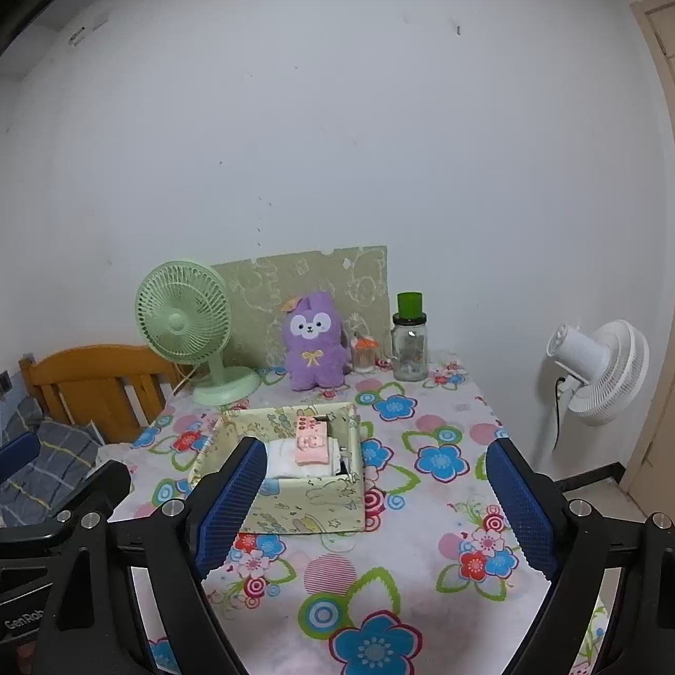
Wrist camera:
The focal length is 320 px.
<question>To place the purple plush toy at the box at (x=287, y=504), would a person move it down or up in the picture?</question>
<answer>Down</answer>
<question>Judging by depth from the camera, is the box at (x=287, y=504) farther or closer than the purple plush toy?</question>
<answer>Closer</answer>
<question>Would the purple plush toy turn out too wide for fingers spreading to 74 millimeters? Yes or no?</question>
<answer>Yes</answer>
